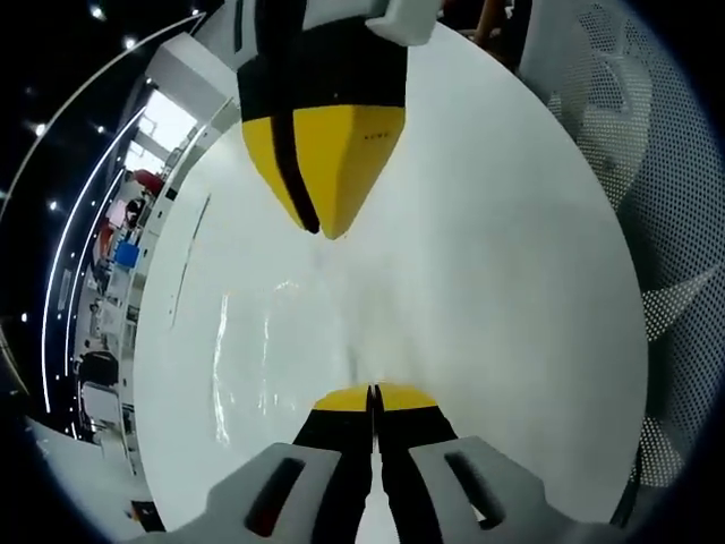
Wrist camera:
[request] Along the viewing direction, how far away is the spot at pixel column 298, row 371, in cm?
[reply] In this image, the depth of the spot at pixel column 298, row 371 is roughly 17.1 centimetres.
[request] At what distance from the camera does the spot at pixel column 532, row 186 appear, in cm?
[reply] The spot at pixel column 532, row 186 lies at roughly 13.1 centimetres from the camera.
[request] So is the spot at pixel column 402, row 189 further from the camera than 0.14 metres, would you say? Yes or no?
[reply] yes
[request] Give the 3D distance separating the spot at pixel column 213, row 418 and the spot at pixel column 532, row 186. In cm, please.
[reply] The vector from the spot at pixel column 213, row 418 to the spot at pixel column 532, row 186 has a length of 39.4 centimetres.
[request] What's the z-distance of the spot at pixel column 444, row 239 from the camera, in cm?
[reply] Relative to the camera, the spot at pixel column 444, row 239 sits at a depth of 15.3 centimetres.
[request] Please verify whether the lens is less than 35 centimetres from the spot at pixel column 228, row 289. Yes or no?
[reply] yes
